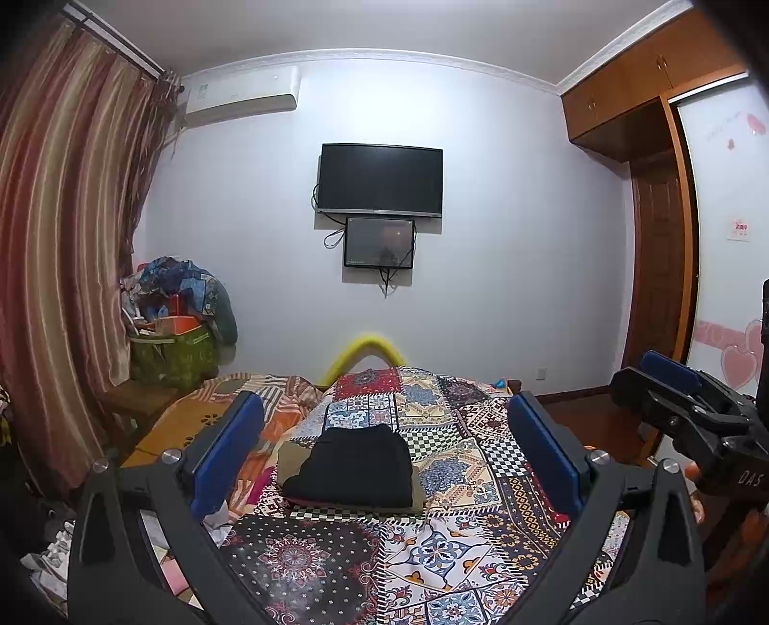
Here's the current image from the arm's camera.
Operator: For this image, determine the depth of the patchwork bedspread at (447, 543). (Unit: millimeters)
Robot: That's 367 mm.
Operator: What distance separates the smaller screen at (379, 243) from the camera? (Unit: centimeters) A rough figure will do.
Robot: Approximately 165 cm.
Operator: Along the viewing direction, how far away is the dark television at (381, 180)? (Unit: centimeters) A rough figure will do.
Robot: Looks like 159 cm.
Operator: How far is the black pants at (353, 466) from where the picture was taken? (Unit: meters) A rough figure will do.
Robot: 0.54 m from the camera.
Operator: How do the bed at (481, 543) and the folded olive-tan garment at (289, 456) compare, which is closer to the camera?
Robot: The bed, it seems.
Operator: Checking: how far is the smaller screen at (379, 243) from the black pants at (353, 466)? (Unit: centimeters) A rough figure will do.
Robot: ~131 cm
